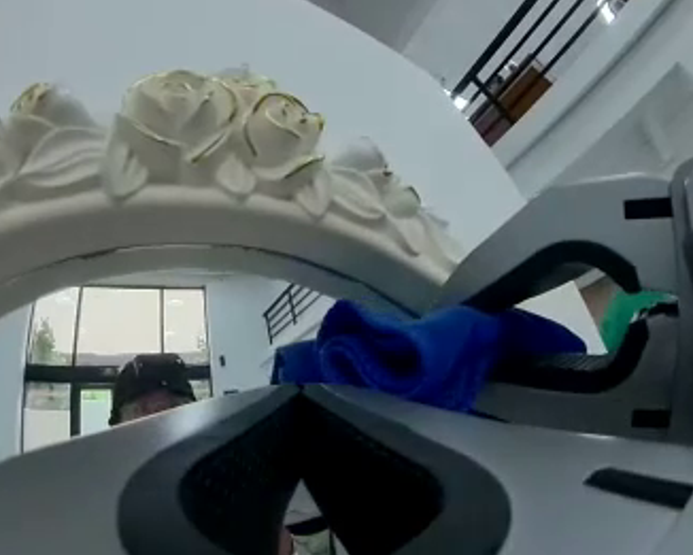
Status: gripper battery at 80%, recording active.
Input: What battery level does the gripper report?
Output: 80%
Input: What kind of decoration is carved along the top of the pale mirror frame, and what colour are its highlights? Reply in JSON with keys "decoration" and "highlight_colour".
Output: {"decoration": "roses and leaves", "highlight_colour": "gold"}
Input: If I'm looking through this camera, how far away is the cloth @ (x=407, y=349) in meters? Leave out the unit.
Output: 0.110
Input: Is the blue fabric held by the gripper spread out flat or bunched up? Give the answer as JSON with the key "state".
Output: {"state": "bunched up"}
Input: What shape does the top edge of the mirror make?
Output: A curved arch
